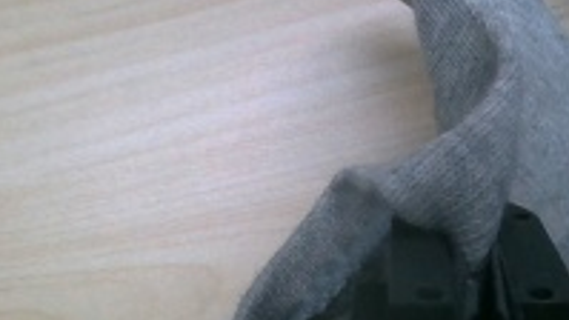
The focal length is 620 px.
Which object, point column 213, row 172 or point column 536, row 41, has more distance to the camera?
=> Looking at point column 213, row 172 and point column 536, row 41, the one further back is point column 213, row 172.
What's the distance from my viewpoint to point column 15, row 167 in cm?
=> The distance from the camera to point column 15, row 167 is 20.0 cm.
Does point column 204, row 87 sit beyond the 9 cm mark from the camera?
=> Yes
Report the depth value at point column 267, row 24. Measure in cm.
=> From the viewpoint of this photo, point column 267, row 24 is 19.3 cm away.
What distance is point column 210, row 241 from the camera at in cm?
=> In this image, the depth of point column 210, row 241 is roughly 19.2 cm.
